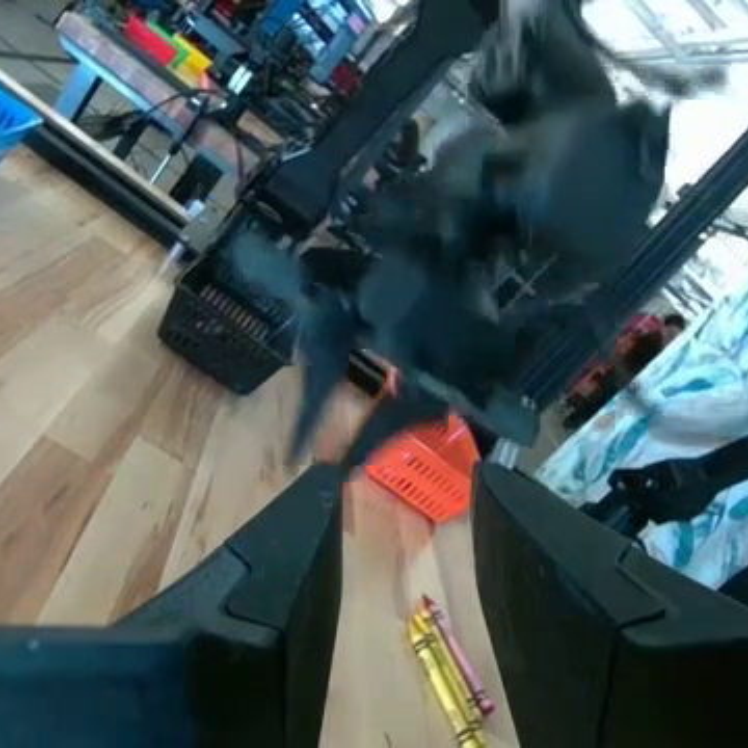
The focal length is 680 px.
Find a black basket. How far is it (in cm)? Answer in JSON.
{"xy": [227, 325], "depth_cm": 52.6}
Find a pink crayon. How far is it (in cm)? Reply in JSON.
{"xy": [429, 605], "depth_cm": 48.5}
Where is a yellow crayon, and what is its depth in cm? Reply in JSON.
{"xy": [443, 688], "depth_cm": 43.1}
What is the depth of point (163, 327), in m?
0.535
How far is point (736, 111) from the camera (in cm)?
352.6
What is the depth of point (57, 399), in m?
0.395
